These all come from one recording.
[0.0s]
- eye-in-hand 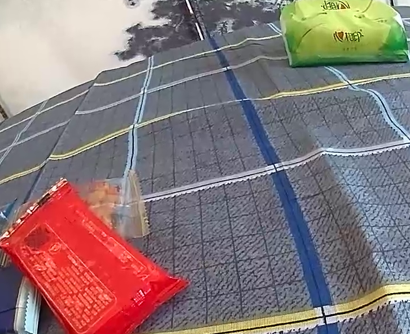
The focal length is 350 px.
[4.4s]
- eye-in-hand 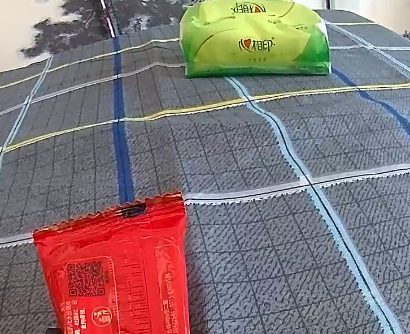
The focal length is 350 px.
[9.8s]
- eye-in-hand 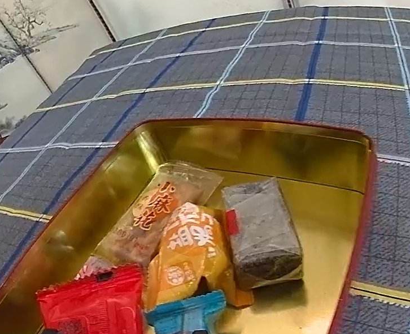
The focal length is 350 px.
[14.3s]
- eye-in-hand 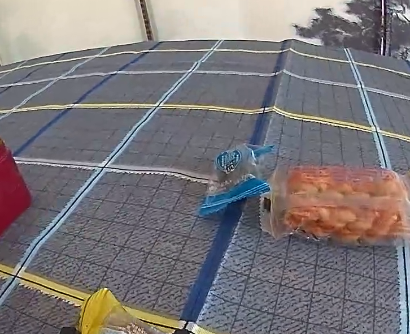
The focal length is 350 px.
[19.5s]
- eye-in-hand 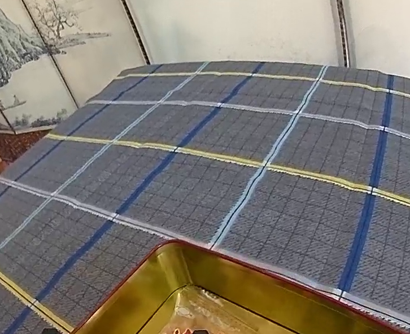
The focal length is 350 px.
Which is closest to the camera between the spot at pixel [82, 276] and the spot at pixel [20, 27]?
spot at pixel [82, 276]
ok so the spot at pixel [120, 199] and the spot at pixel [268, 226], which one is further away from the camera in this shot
spot at pixel [120, 199]
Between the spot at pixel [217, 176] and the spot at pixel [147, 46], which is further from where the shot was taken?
spot at pixel [147, 46]
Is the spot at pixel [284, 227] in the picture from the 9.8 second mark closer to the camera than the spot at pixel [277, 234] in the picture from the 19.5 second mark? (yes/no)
yes
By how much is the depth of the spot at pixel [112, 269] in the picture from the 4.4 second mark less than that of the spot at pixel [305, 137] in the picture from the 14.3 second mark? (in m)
0.158
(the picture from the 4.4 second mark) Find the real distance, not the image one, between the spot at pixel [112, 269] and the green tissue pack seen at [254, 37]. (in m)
0.244
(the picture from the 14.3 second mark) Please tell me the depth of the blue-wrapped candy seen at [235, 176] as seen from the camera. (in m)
0.195
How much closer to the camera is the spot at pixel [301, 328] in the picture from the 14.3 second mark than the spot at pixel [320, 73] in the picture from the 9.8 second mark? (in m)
0.211
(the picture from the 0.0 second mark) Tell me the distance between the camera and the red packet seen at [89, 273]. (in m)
0.158
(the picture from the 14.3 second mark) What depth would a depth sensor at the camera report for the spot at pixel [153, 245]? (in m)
0.179
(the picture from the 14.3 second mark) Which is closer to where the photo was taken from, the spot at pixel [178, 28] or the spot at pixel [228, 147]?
spot at pixel [228, 147]
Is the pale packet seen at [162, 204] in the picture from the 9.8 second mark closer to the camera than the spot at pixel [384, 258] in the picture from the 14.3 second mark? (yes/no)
no
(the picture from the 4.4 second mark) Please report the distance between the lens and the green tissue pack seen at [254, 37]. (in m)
0.288
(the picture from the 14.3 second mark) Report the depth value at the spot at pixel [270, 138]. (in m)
0.262
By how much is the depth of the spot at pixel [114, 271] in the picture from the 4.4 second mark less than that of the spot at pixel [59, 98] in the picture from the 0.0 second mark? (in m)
0.438
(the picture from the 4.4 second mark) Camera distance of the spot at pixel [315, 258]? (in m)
0.147
